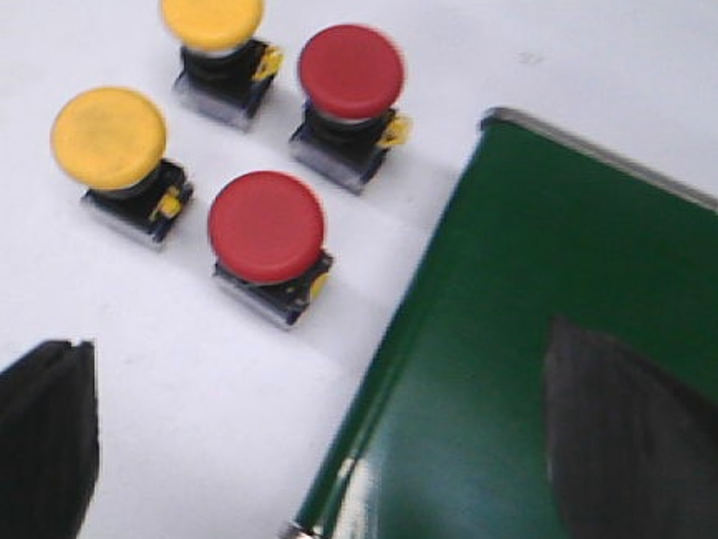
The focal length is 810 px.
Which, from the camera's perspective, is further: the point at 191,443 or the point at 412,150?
the point at 412,150

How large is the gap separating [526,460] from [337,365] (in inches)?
3.76

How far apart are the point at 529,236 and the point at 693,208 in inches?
2.23

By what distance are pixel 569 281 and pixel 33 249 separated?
8.30 inches

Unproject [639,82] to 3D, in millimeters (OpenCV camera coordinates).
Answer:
(127, -85, 372)

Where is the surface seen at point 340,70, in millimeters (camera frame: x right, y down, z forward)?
(-6, -70, 282)

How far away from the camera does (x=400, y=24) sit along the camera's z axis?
0.374 metres

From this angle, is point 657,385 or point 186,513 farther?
point 186,513

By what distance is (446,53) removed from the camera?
370 mm

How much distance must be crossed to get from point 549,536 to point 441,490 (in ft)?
0.107

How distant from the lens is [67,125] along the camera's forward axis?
0.268 meters

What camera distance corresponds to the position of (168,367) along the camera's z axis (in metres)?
0.320

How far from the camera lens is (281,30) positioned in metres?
0.370

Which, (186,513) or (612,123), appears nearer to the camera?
(186,513)

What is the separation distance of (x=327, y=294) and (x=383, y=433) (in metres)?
0.094

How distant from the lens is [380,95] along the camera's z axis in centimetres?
28.1

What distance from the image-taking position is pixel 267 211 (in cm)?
26.4

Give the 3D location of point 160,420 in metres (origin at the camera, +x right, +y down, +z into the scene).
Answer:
(-0.076, 0.057, 0.314)

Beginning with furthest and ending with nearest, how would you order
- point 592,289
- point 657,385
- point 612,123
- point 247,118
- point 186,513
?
point 612,123 → point 247,118 → point 186,513 → point 592,289 → point 657,385

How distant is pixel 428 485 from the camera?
0.248 metres

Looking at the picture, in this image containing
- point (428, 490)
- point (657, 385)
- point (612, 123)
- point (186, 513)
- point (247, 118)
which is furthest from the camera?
point (612, 123)

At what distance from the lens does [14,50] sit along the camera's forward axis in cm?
35.8

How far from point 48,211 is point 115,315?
55 mm
